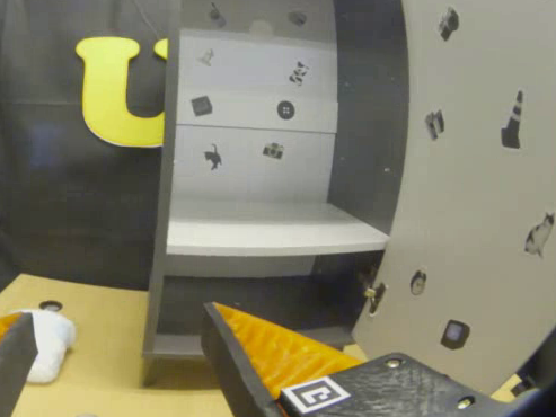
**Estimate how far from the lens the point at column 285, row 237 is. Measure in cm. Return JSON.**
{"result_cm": 17.6}

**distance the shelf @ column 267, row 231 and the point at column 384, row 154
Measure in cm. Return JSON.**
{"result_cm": 7.7}

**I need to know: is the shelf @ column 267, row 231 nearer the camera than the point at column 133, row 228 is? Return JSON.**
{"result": true}

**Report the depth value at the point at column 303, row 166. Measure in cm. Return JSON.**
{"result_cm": 24.4}

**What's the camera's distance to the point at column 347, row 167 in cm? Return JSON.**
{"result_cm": 23.0}

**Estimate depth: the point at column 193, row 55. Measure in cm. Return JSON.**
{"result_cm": 19.9}

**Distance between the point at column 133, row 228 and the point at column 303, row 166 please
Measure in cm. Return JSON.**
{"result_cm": 15.5}

